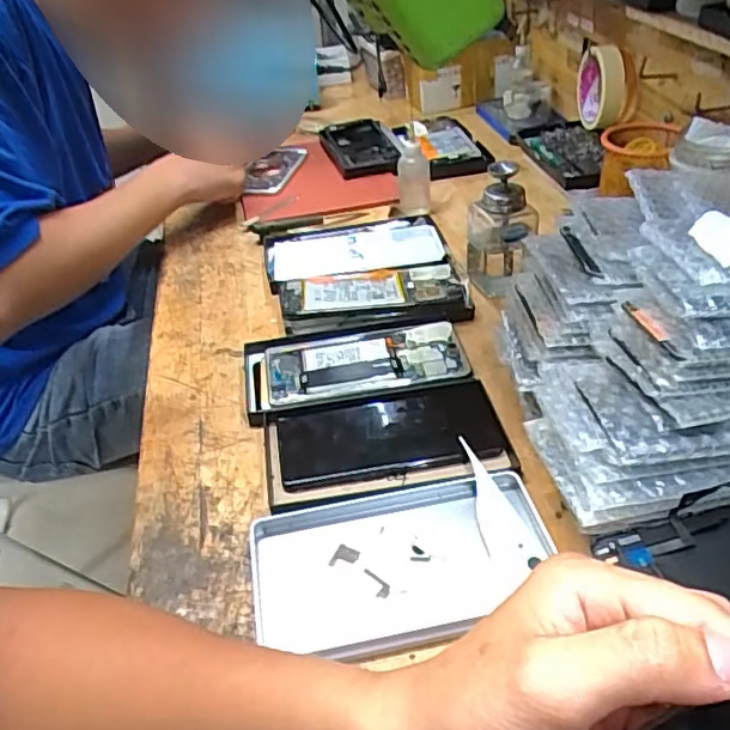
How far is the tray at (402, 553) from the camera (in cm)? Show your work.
Opposite edges: (253, 600), (553, 542)
True size across the line of sight ~ 19.2 cm
Size in pixels = sqrt((553 - 253)**2 + (600 - 542)**2) = 306 px
Focal length ~ 670 px
Depth = focal length * true size / size in pixels = 670 * 19.2 / 306 = 42.0 cm
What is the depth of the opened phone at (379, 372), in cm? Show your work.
Opposite edges: (264, 381), (462, 349)
True size across the line of sight ~ 16.8 cm
Size in pixels = sqrt((462 - 264)**2 + (381 - 349)**2) = 201 px
Depth = focal length * true size / size in pixels = 670 * 16.8 / 201 = 56.0 cm
